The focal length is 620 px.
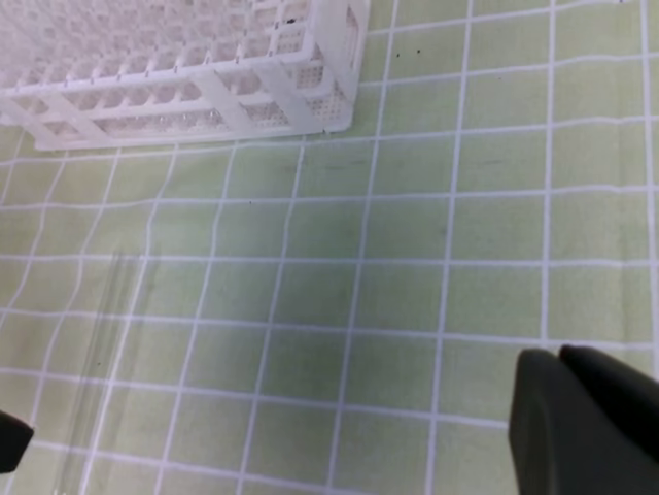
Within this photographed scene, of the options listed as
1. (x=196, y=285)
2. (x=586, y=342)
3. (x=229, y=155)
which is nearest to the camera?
(x=586, y=342)

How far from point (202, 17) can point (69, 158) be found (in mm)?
163

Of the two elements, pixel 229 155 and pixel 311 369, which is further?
pixel 229 155

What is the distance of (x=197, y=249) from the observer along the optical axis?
1.272ft

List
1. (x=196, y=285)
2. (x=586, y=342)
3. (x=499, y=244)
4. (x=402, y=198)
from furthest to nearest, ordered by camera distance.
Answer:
1. (x=196, y=285)
2. (x=402, y=198)
3. (x=499, y=244)
4. (x=586, y=342)

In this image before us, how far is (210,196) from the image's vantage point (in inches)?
15.76

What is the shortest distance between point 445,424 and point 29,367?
262 mm

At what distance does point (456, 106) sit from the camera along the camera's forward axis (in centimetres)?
36.2

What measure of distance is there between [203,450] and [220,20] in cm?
24.0

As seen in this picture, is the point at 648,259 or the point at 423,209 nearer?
the point at 648,259

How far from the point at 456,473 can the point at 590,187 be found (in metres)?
0.15

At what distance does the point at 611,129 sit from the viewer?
0.32m

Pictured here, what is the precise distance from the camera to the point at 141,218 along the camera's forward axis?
41.4 cm

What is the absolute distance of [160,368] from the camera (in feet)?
1.19

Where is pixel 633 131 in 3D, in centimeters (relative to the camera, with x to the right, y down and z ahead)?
(15.9, -6.8, 31.9)

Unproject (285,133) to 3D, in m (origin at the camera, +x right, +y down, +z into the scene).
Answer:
(-0.021, -0.083, 0.395)

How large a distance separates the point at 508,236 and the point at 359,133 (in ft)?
0.37

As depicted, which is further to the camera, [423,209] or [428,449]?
[423,209]

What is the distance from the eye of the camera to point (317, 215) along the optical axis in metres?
0.37

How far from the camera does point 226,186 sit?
0.40 metres

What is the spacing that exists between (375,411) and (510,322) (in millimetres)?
79

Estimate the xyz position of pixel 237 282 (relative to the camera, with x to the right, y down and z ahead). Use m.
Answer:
(-0.048, 0.010, 0.368)

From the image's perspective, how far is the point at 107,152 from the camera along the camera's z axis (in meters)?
0.45
